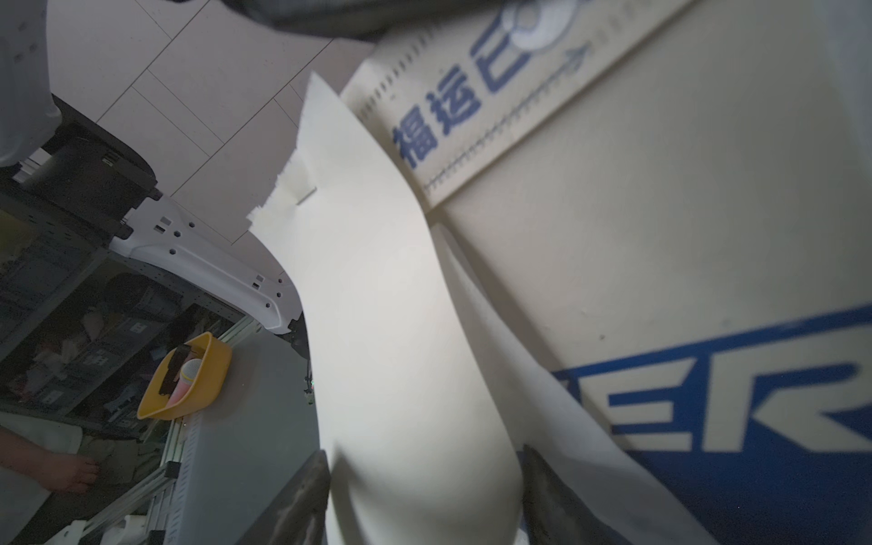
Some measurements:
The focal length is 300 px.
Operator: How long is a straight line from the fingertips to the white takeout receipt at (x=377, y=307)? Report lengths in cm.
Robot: 4.9 centimeters
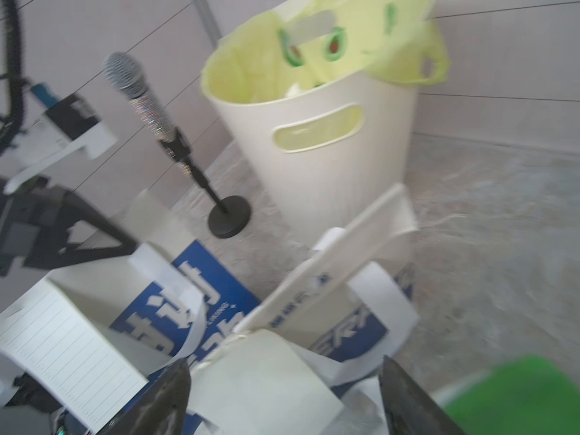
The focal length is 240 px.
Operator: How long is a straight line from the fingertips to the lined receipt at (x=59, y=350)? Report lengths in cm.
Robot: 28.4 centimeters
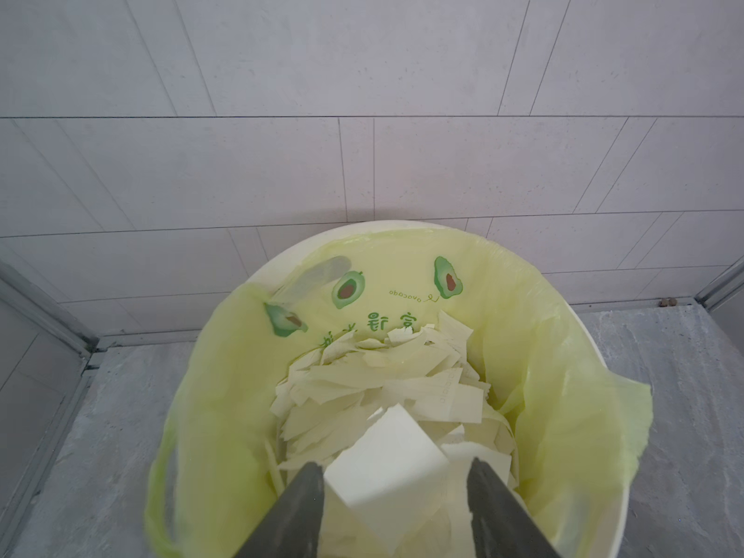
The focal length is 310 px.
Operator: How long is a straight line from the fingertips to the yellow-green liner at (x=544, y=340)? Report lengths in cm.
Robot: 17.1 centimeters
